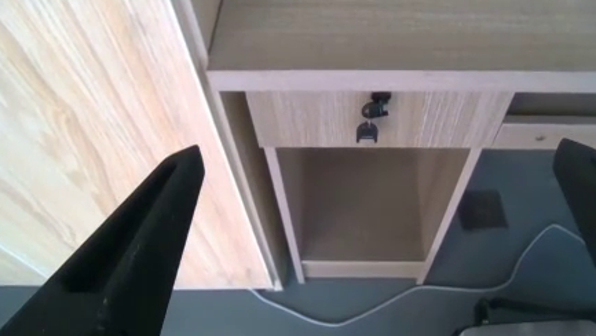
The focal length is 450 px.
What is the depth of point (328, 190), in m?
1.04
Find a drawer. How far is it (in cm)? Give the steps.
Pixel: (302, 119)
Edges: (253, 119), (501, 119)
Span in pixels = 501 - 253 = 248 px
Actual span ≈ 28.4 cm
Depth = focal length · actual span / span in pixels = 450 · 28.4 / 248 = 51.5 cm
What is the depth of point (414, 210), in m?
1.01
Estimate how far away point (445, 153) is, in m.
0.75
